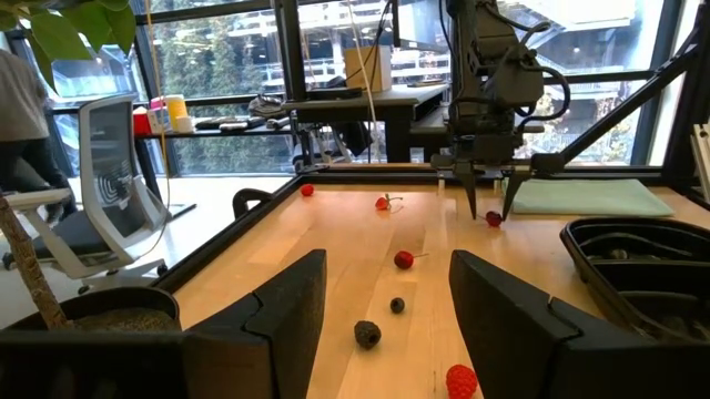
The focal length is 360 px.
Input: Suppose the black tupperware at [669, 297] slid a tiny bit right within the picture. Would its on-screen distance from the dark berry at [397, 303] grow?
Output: yes
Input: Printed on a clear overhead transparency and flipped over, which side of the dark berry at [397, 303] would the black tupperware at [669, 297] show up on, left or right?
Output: left
